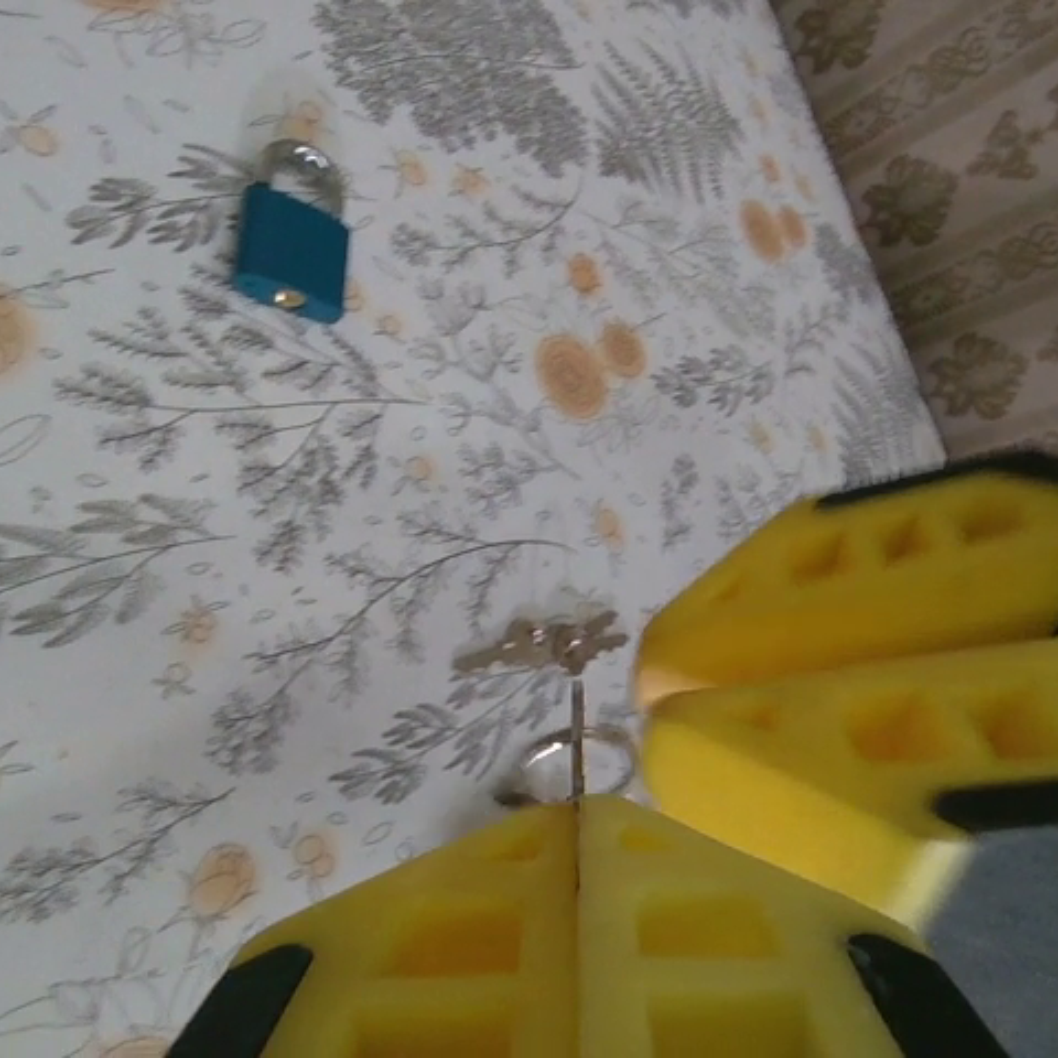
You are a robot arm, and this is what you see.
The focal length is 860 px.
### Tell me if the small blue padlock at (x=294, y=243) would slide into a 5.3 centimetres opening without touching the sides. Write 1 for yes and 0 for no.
1

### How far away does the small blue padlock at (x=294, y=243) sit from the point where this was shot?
27.9 centimetres.

